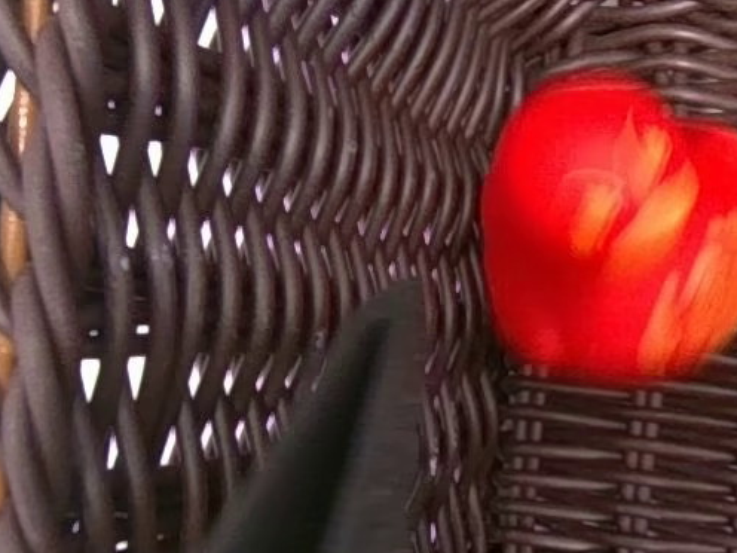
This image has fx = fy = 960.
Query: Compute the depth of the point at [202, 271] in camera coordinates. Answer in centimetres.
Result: Approximately 11.7 centimeters
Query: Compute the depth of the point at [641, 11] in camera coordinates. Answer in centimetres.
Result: Approximately 17.1 centimeters
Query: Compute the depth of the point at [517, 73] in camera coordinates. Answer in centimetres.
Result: Approximately 17.8 centimeters
